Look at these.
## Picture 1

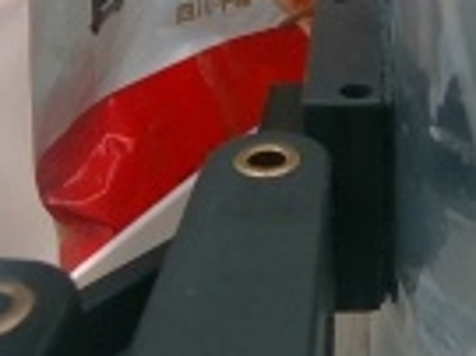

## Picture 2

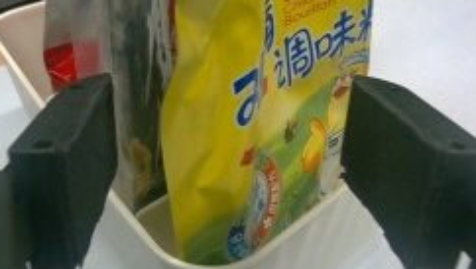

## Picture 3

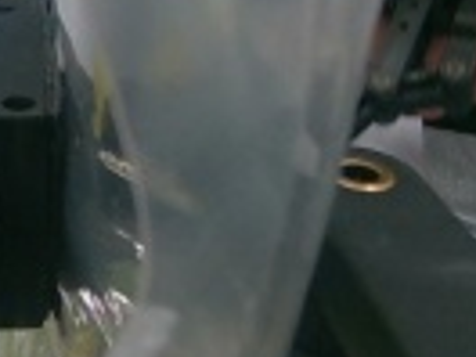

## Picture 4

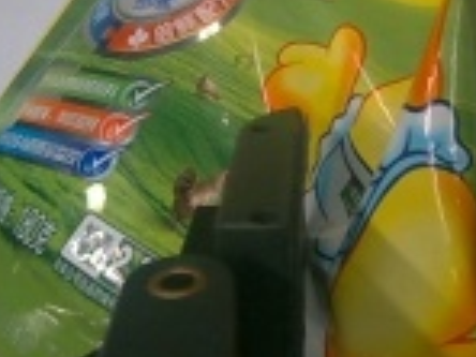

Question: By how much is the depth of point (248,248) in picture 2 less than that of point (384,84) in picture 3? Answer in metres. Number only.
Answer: 0.128

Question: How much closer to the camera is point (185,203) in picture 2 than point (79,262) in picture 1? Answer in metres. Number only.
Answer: 0.060

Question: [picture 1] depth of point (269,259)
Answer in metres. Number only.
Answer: 0.066

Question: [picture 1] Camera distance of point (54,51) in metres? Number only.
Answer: 0.168

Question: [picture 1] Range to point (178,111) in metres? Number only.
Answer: 0.209

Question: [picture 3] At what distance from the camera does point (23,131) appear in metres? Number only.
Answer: 0.081

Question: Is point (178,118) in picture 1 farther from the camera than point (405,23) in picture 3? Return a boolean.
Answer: False

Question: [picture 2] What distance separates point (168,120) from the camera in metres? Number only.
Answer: 0.120

